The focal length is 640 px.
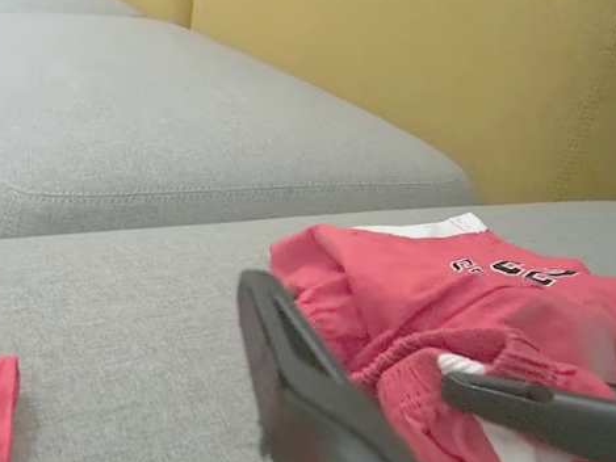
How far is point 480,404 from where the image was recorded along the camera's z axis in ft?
0.73

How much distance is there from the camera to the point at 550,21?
2.612ft

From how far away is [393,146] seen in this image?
0.78m

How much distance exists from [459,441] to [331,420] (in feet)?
0.54

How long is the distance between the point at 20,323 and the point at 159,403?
8.3 cm

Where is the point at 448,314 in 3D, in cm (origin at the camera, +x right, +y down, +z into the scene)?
(5.0, 3.2, 26.8)

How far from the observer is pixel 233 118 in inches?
28.61

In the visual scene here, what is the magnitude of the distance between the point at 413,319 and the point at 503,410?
0.06 metres

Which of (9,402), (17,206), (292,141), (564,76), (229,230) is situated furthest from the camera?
(564,76)

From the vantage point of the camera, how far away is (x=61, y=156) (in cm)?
58.1

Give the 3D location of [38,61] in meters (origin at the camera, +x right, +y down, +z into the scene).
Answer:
(-0.381, -0.252, 0.877)

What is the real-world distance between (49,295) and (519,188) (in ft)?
2.12

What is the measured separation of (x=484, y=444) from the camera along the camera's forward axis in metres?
0.23

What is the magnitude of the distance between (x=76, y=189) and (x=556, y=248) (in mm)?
372

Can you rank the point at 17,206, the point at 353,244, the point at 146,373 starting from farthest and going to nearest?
the point at 17,206
the point at 353,244
the point at 146,373

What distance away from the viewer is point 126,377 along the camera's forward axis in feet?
0.84

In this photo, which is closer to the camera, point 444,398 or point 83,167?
point 444,398

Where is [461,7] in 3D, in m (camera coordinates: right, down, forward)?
(0.182, -0.279, 0.893)

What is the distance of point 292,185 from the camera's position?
66.1 cm

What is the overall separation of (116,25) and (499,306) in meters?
1.19

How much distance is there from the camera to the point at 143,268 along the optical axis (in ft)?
1.18

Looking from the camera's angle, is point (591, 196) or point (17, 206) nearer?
point (17, 206)

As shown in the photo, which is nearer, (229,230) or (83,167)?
(229,230)
